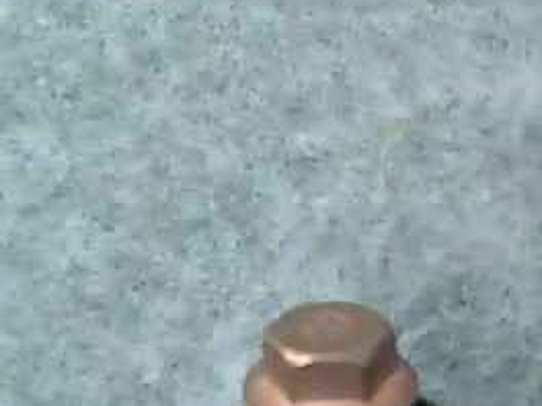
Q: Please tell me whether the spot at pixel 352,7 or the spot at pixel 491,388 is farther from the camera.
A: the spot at pixel 352,7
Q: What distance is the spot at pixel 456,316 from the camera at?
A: about 15.4 centimeters
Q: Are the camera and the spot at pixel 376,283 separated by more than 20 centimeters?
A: nope
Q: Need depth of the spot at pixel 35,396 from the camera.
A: about 15.6 centimeters
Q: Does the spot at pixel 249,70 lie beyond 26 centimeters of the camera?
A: nope
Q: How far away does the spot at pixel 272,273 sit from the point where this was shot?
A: about 15.9 centimeters
